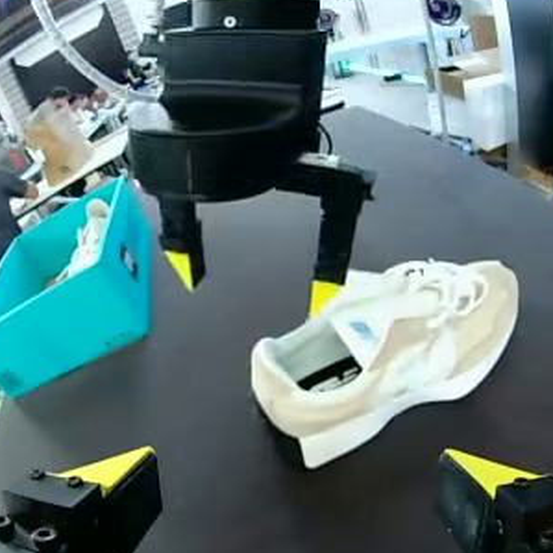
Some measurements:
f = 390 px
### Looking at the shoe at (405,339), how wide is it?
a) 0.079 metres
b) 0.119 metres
b) 0.119 metres

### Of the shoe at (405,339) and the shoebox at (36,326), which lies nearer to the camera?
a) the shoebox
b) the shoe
b) the shoe

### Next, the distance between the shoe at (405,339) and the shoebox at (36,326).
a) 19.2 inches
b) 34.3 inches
a) 19.2 inches

